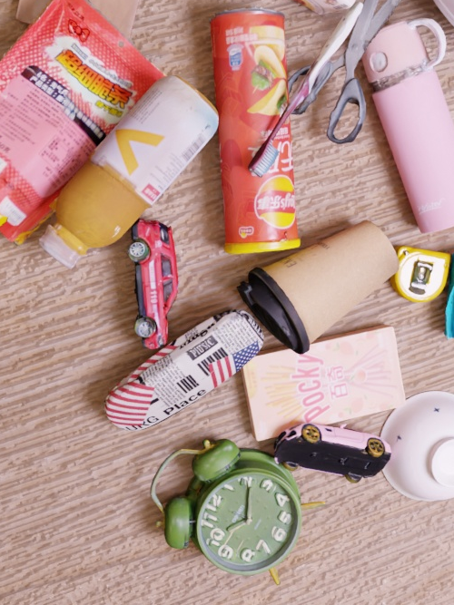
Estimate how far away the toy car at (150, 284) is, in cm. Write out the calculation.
Edge pixels: (148, 219), (160, 348)
Real span parallel to the image plane ~ 11.9 cm
Span in the image = sqrt((160 - 148)**2 + (348 - 219)**2) = 130 px
Focal length ~ 830 px
Depth = focal length * real span / span in the image = 830 * 11.9 / 130 = 76.0 cm
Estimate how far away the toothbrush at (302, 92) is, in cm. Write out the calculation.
Edge pixels: (361, 4), (253, 175)
Real span parallel to the image plane ~ 18.0 cm
Span in the image = sqrt((361 - 253)**2 + (175 - 4)**2) = 202 px
Depth = focal length * real span / span in the image = 830 * 18.0 / 202 = 74.0 cm
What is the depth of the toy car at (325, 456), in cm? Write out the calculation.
Edge pixels: (276, 439), (387, 463)
Real span parallel to the image plane ~ 11.3 cm
Span in the image = sqrt((387 - 276)**2 + (463 - 439)**2) = 114 px
Depth = focal length * real span / span in the image = 830 * 11.3 / 114 = 82.3 cm
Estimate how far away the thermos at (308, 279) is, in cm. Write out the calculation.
Edge pixels: (263, 325), (378, 226)
Real span parallel to the image plane ~ 14.4 cm
Span in the image = sqrt((378 - 263)**2 + (325 - 226)**2) = 152 px
Depth = focal length * real span / span in the image = 830 * 14.4 / 152 = 78.6 cm
